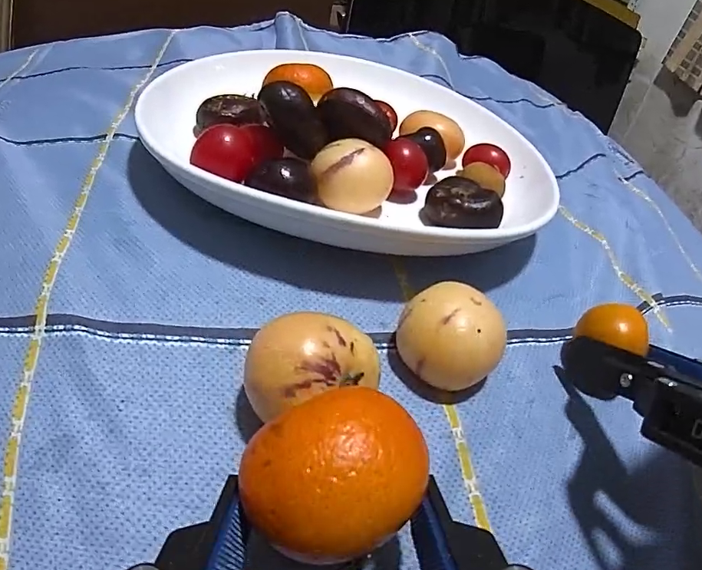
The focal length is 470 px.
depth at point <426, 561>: 94 mm
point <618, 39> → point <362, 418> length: 1684 mm
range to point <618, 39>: 1233 mm
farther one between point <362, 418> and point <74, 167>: point <74, 167>
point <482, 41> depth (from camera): 1184 mm
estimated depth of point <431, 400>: 171 mm
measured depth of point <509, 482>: 154 mm
